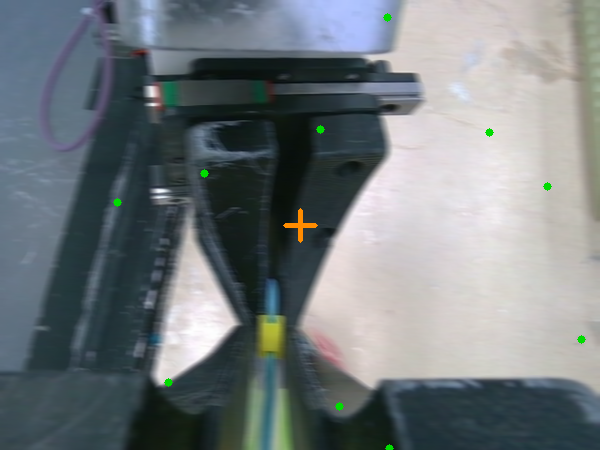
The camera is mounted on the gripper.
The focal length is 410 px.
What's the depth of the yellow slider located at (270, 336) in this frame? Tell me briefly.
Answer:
About 13.5cm.
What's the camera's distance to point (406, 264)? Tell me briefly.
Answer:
Roughly 37.2cm.
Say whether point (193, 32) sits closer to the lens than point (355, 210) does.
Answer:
yes
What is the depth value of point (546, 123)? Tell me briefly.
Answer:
It's roughly 39.4cm from the lens.
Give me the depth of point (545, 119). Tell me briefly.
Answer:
39.5cm from the camera.
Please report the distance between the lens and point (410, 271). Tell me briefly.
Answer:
Roughly 37.1cm.
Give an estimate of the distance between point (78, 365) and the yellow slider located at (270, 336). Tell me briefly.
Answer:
roughly 32.0cm
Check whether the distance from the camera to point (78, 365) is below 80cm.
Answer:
yes
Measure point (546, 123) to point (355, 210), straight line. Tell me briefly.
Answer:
Roughly 19.5cm in a straight line.
